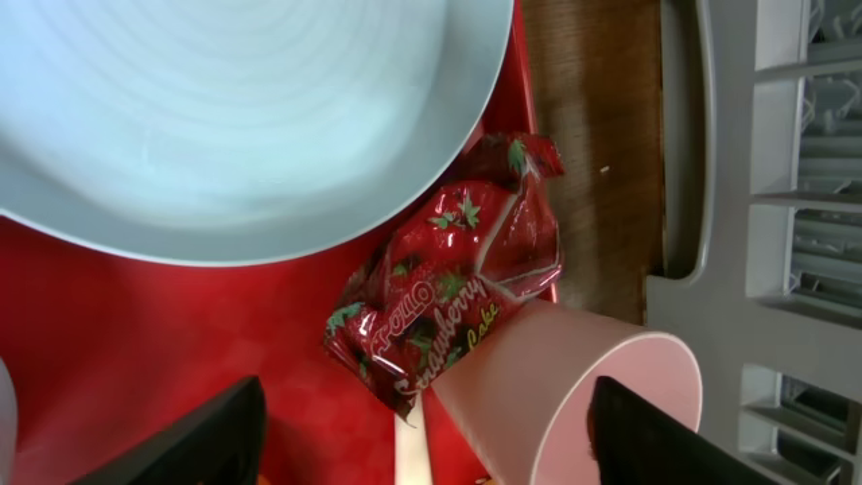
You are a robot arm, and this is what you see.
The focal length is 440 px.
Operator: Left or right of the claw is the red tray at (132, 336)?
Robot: Left.
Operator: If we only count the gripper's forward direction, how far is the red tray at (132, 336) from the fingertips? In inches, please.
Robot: 1.6 inches.
